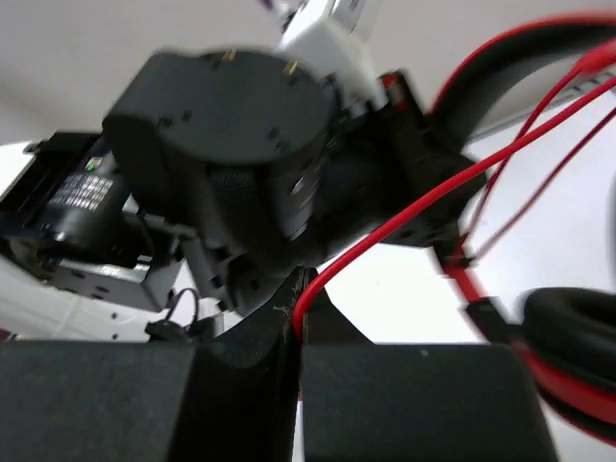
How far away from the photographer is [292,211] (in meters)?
0.161

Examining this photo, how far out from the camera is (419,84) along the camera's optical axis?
599mm

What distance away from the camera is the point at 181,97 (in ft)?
0.455

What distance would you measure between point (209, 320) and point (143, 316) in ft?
0.465

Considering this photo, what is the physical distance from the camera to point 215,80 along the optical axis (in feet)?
0.476

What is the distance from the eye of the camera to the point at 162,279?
184 millimetres

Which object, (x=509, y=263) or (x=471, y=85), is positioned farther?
(x=509, y=263)

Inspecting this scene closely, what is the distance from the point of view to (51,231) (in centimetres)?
16.3

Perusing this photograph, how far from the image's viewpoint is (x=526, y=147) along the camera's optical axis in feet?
1.929

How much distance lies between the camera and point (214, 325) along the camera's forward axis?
0.609 metres

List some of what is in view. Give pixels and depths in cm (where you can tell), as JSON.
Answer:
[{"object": "black-padded ear cup", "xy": [582, 338], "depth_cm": 15.2}, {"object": "thin red cord", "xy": [412, 209]}]

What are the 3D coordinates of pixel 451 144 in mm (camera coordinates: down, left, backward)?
(-51, -85, -229)

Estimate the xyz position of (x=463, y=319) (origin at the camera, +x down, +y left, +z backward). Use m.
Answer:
(0.108, -0.191, -0.475)

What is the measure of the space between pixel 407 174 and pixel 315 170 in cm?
7.7

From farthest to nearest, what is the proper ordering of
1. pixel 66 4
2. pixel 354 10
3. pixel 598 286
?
pixel 66 4, pixel 598 286, pixel 354 10

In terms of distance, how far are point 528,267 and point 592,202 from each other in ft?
0.423

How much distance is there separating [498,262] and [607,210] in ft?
0.500

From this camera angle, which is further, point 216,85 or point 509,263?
point 509,263
